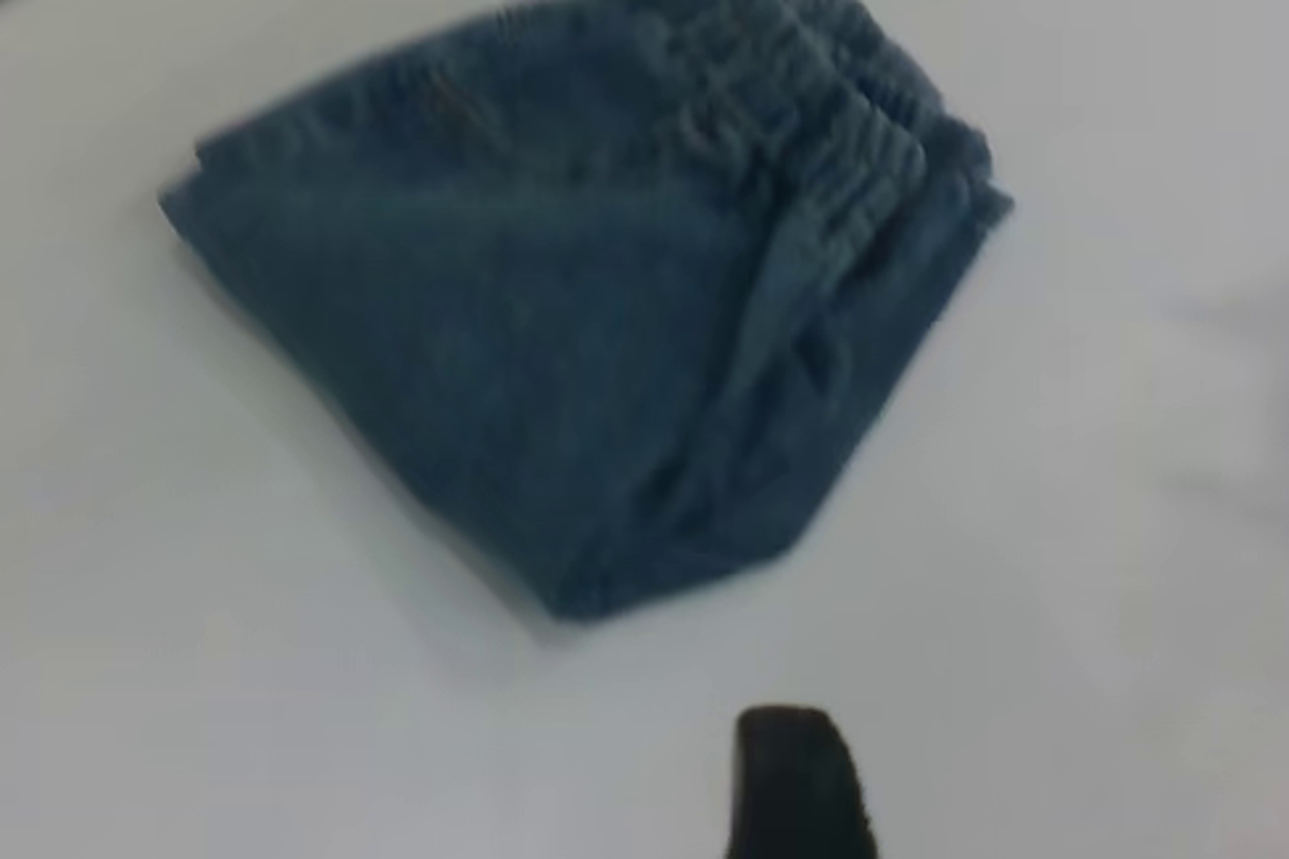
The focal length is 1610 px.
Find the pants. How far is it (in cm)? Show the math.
Pixel: (573, 314)
Edges: (378, 454), (860, 5)
Size in the image = √((860 - 378)² + (454 - 5)²) = 659 px
True size ≈ 25.6 cm
Distance = focal length × true size / size in the image = 1610 × 25.6 / 659 = 62.5 cm
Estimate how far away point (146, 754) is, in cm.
55.6
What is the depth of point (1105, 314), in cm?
64.6
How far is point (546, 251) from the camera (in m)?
0.576
